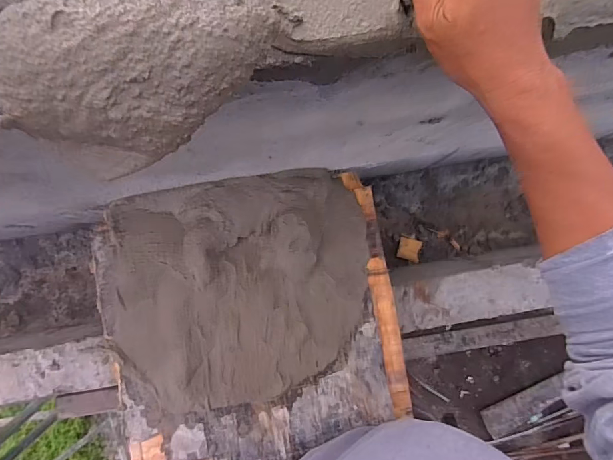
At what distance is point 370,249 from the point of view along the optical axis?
73.0 cm

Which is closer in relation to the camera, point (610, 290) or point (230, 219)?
point (610, 290)

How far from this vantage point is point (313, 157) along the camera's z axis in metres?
0.634

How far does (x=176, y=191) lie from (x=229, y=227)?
111 millimetres

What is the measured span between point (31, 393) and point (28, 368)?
0.141ft

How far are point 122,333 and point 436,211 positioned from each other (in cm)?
76.1

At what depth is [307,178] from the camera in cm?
73.3

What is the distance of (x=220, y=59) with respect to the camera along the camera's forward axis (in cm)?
25.8

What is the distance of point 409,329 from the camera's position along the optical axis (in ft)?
2.381

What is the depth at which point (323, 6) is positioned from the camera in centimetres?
33.4

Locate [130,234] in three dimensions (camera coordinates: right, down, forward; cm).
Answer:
(-30.9, 0.8, 72.0)

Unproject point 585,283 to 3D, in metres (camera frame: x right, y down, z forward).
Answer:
(0.202, 0.039, 0.285)

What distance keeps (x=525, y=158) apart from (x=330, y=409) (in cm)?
55.4

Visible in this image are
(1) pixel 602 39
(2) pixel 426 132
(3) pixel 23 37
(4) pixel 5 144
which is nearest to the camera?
(3) pixel 23 37

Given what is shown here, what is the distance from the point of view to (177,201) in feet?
2.313

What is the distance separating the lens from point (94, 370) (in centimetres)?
69.8

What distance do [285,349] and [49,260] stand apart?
675mm

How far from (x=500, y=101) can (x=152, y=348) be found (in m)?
0.639

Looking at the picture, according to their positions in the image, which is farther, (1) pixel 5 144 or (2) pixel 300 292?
(2) pixel 300 292

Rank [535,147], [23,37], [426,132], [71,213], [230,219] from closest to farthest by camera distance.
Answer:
[23,37]
[535,147]
[426,132]
[230,219]
[71,213]

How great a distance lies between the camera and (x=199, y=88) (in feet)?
0.877

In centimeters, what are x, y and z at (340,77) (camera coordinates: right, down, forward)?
(3.3, -14.5, 38.6)

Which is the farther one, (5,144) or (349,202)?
(349,202)
